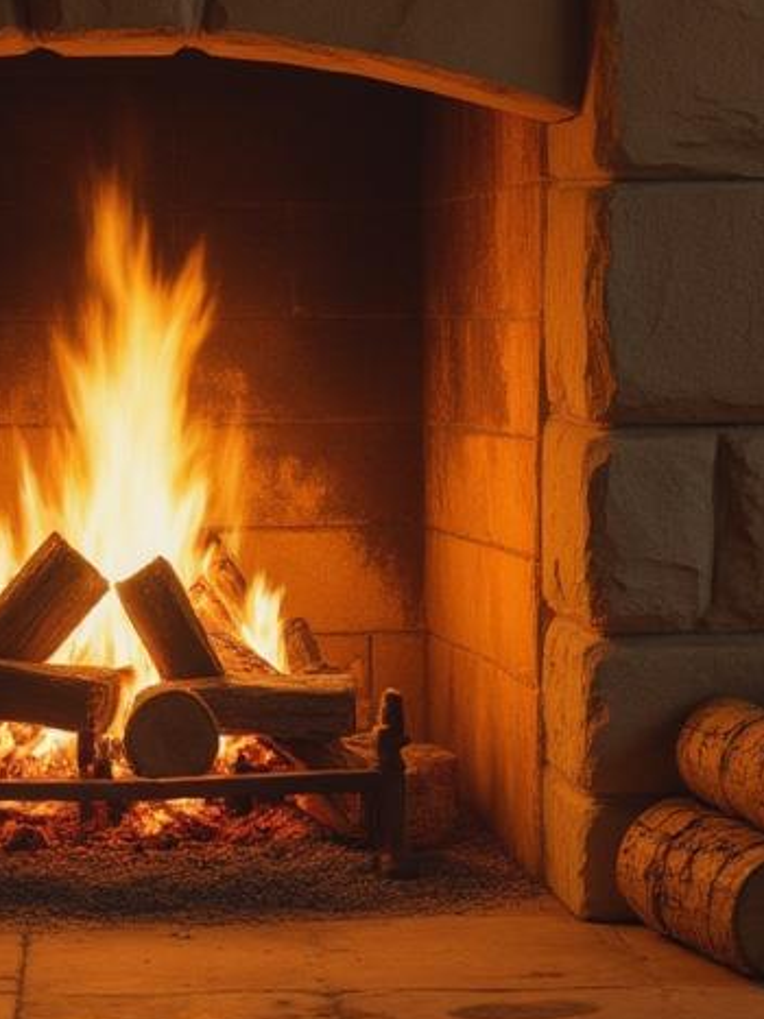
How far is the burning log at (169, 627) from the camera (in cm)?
328.7
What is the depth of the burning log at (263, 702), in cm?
318.2
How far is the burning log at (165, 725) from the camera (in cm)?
312.3
